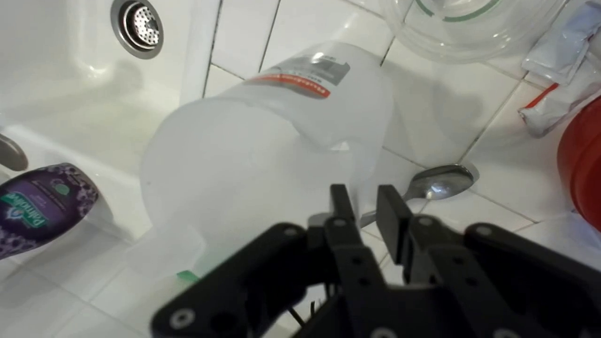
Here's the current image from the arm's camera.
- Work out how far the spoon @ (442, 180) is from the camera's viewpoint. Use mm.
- approx. 332 mm
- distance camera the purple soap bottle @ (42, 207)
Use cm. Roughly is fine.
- approx. 48 cm
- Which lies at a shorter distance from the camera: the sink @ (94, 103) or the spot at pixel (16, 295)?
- the spot at pixel (16, 295)
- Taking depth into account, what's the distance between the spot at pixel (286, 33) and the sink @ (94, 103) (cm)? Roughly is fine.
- approx. 49 cm
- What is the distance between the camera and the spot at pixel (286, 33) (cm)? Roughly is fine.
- approx. 34 cm
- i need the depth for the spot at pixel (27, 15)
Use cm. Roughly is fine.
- approx. 58 cm
